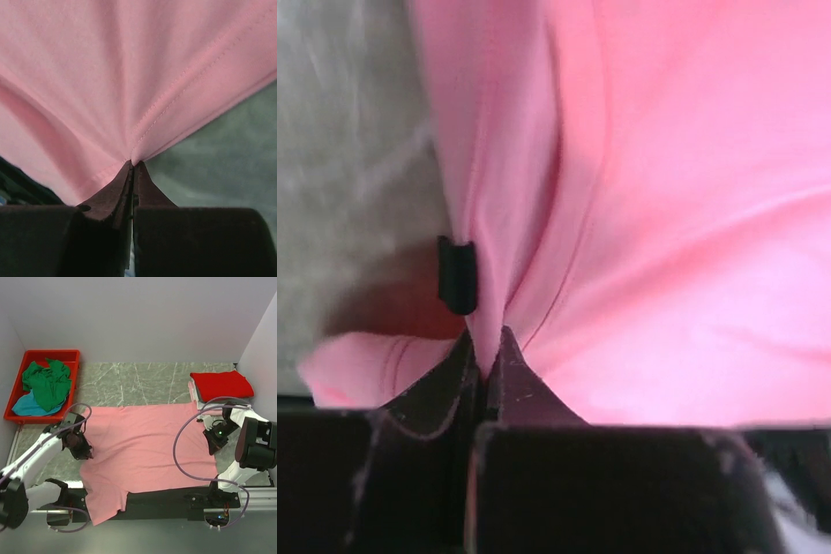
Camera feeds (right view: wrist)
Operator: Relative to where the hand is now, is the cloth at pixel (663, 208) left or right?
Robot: Right
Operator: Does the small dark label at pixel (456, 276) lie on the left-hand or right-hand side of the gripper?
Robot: Left
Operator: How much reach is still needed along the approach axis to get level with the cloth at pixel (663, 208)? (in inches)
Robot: 2.6 inches
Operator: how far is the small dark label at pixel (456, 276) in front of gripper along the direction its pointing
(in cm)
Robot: 1.8 centimeters
